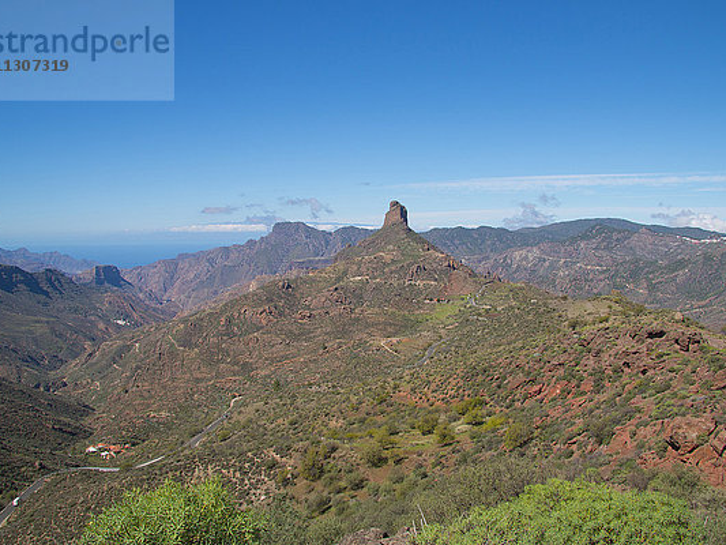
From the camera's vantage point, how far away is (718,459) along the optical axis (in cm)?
1690

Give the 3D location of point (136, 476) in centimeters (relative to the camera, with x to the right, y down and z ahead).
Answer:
(-2313, 2105, 4233)

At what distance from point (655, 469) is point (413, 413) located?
86.2 feet

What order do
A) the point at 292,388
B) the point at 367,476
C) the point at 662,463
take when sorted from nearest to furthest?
the point at 662,463, the point at 367,476, the point at 292,388

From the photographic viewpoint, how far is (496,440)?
29.2m

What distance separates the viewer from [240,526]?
748 inches

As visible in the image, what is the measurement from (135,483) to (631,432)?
42568 mm

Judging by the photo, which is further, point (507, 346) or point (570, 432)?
point (507, 346)

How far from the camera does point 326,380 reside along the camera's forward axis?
7616 cm

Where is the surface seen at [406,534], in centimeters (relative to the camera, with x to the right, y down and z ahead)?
(209, 1249, 1906)

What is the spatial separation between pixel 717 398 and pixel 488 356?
30812 mm

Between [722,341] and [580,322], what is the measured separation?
713 inches

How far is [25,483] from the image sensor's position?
185ft

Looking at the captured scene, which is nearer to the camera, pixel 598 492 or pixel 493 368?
pixel 598 492

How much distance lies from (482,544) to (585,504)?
4.24 meters

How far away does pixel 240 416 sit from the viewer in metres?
65.8

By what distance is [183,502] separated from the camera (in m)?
18.4

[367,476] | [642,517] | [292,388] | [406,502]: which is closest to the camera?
[642,517]

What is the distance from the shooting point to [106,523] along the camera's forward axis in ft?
58.2

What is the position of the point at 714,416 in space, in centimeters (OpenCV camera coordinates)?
(1697, 701, 1890)

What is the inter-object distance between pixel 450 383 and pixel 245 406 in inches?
1613

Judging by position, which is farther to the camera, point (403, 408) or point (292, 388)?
point (292, 388)

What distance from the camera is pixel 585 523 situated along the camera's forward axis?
47.2 feet
